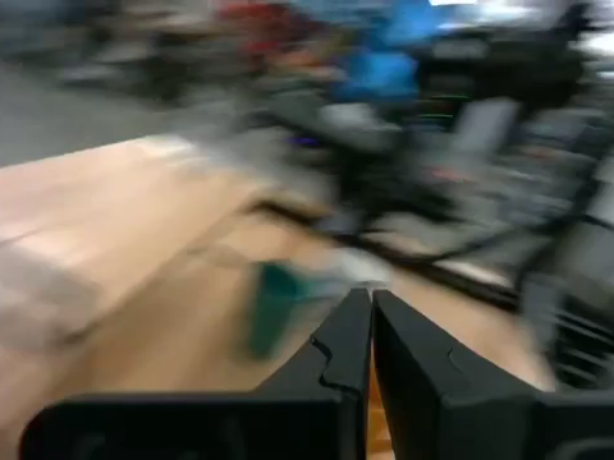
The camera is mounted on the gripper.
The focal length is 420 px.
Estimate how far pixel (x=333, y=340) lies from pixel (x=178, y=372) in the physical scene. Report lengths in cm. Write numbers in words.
Thirty-six centimetres
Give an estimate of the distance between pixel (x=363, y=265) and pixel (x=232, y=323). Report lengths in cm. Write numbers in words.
Twenty centimetres
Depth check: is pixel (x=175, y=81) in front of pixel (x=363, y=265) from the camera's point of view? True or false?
False
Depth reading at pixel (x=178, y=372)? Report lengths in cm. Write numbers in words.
Thirty-nine centimetres
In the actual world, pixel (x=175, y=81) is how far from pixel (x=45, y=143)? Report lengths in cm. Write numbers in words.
One hundred fifty-nine centimetres
